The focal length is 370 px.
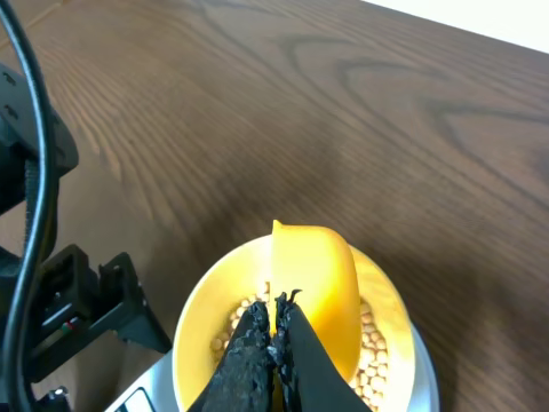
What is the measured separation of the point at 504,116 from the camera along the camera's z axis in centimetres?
31.1

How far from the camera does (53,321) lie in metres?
0.19

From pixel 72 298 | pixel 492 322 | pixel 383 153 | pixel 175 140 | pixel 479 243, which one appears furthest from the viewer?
pixel 175 140

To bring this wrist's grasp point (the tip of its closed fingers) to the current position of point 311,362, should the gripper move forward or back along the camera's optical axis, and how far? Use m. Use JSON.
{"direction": "back", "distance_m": 0.026}

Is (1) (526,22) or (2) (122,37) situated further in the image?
(2) (122,37)

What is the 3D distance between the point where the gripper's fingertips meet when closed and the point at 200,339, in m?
0.13

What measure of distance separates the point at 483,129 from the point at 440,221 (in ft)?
0.31

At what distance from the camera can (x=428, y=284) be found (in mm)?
259

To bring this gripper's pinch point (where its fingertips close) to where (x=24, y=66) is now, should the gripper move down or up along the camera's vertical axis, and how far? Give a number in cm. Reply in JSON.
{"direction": "up", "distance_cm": 8.2}

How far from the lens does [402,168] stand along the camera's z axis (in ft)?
1.02

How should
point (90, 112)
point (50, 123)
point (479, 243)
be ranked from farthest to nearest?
point (90, 112) > point (479, 243) > point (50, 123)

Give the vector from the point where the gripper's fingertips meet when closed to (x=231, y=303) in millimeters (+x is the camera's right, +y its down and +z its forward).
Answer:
(-22, 25, 130)

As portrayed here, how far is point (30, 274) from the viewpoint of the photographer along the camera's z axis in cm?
13.0

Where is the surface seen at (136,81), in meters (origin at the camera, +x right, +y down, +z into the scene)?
(-0.182, -0.164, 0.481)

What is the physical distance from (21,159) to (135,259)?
0.20 meters

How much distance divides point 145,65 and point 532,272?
0.48 meters

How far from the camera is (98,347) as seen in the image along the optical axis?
298 millimetres

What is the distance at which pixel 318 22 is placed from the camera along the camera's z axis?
44.2 centimetres

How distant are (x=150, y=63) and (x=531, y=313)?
493 mm

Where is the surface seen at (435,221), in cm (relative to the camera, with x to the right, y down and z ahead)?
(12.0, 1.2, 28.1)

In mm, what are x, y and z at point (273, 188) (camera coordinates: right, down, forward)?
(-1, -16, 335)

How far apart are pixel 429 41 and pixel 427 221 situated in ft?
0.68

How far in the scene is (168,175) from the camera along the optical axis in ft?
1.24

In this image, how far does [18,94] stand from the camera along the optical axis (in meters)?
0.17

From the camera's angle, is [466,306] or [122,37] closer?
[466,306]

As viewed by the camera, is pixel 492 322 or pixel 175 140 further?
pixel 175 140

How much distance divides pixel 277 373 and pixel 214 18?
534 millimetres
